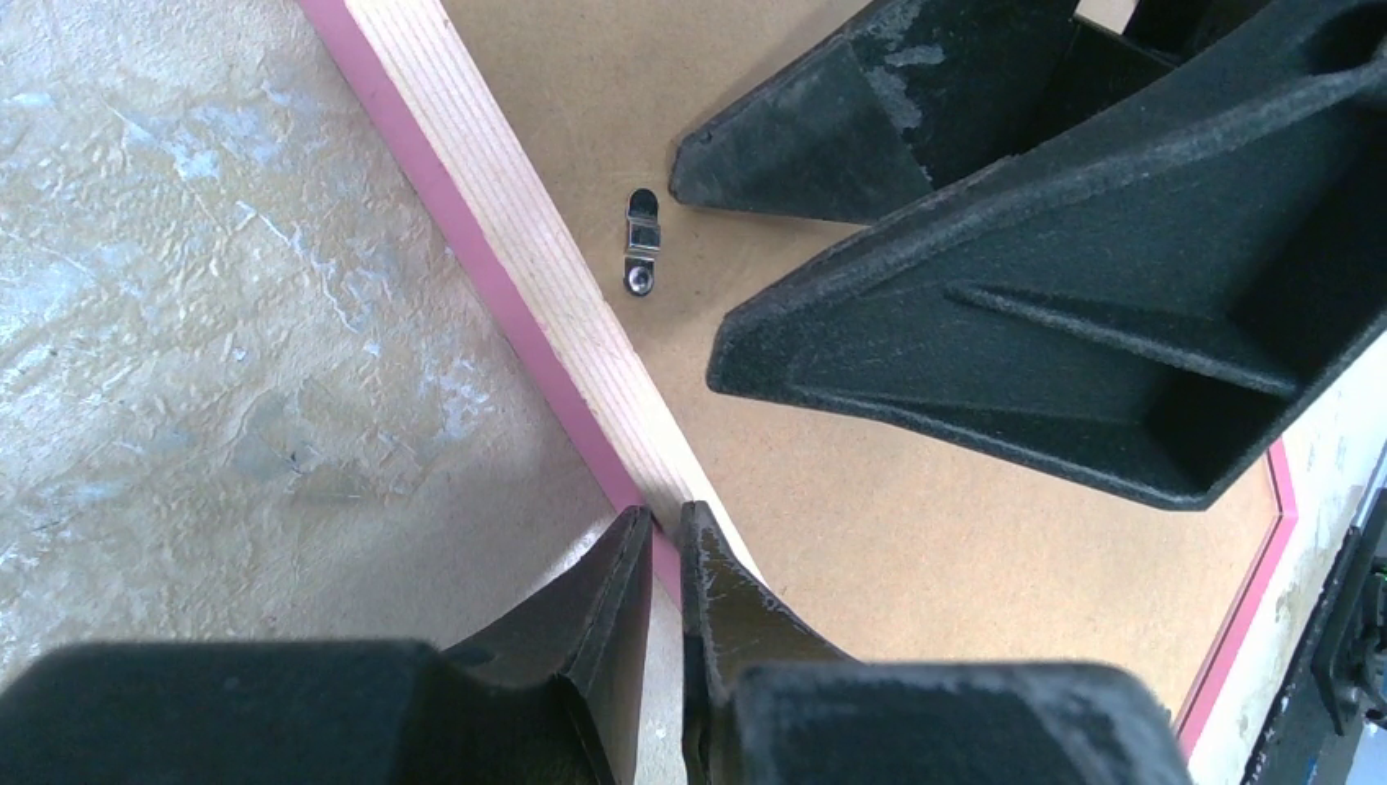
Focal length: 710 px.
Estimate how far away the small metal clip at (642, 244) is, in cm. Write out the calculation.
Physical size ~ 2.3 cm
Edges: (640, 295), (645, 190)
Size in the image = sqrt((645 - 640)**2 + (295 - 190)**2) = 105 px
Distance = focal length * physical size / size in the image = 710 * 2.3 / 105 = 15.6 cm
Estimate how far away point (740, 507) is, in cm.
17.6
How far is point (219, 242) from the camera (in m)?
0.12
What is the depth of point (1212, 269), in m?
0.10
